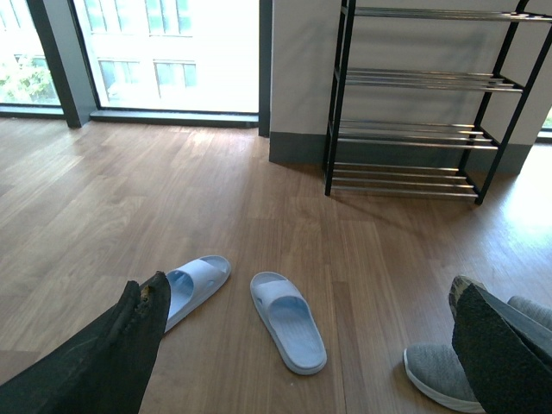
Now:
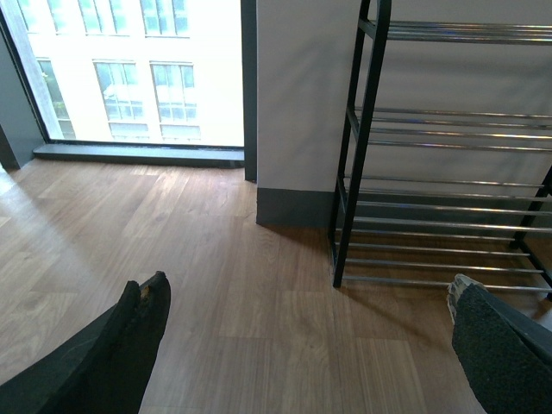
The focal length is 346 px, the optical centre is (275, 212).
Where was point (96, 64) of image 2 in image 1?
[100, 62]
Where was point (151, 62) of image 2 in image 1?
[154, 60]
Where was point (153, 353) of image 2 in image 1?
on the gripper
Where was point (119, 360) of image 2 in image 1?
on the gripper
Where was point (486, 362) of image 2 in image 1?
on the gripper
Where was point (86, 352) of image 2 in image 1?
on the gripper
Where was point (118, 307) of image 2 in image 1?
on the gripper
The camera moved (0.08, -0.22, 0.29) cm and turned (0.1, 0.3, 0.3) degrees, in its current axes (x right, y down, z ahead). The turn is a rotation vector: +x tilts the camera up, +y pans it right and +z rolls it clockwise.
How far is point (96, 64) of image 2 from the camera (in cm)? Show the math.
Same point in image 1: (100, 62)
Lens distortion: small
Corrected for the turn = (100, 62) rotated by (-0.1, -0.3, -0.3) degrees = (97, 63)
Parallax in x = 97 - 96 = 1 px, too small to triangulate
Depth ≈ 126.6 cm
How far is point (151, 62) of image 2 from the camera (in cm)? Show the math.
Same point in image 1: (154, 60)
Lens distortion: small
Corrected for the turn = (154, 60) rotated by (-0.1, -0.3, -0.3) degrees = (151, 61)
Parallax in y = 61 - 62 = -1 px, too small to triangulate
Depth ≈ 124.6 cm
